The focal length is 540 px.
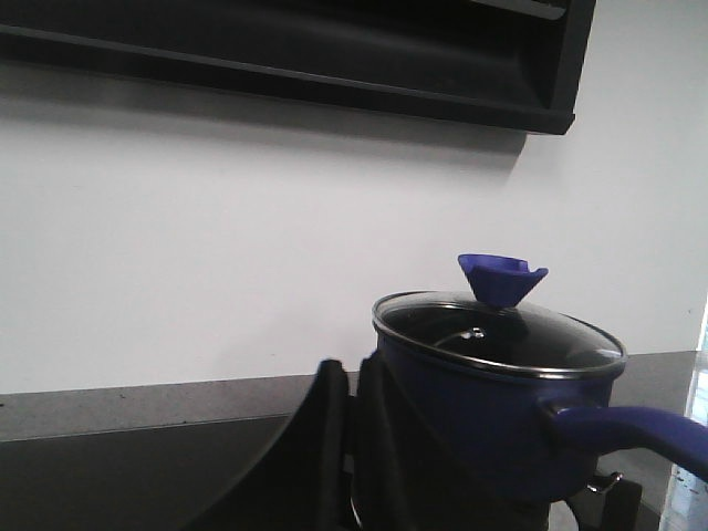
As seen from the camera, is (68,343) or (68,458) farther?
(68,343)

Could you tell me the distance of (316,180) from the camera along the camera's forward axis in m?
0.60

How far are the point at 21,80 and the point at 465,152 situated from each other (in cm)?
46.6

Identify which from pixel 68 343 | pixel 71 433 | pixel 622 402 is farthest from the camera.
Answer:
pixel 622 402

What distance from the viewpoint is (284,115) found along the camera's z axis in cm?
57.9

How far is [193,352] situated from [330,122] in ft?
0.95

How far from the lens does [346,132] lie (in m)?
0.61

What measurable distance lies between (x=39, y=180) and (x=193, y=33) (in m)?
0.20

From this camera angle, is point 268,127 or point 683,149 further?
point 683,149

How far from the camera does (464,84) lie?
0.60 metres

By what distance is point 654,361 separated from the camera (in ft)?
2.60

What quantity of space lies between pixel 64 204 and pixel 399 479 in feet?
1.75

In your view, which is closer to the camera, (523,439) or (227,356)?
(523,439)

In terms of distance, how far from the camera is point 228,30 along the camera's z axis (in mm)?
499

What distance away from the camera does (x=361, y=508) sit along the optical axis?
99 millimetres

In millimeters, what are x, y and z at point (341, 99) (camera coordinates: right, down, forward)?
(-13, -139, 527)

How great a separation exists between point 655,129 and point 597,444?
0.61 metres

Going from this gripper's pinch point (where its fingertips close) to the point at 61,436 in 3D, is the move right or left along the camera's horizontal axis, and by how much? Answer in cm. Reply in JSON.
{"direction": "left", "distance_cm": 24.7}

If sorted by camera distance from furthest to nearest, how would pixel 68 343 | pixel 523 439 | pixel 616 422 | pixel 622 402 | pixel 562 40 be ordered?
pixel 622 402 → pixel 562 40 → pixel 68 343 → pixel 523 439 → pixel 616 422

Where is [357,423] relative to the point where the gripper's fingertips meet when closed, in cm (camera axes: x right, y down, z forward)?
(0.1, 0.0, -1.7)

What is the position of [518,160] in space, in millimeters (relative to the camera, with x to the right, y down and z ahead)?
(207, -104, 692)

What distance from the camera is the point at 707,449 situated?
0.23 metres

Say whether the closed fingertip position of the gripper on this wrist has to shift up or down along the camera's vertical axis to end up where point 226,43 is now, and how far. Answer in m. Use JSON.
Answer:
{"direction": "up", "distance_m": 0.214}

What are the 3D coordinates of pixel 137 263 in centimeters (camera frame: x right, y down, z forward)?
(-21.9, 2.1, 55.3)

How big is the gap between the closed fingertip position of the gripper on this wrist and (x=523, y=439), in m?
0.24

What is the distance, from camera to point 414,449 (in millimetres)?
78

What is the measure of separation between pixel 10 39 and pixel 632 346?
2.778ft
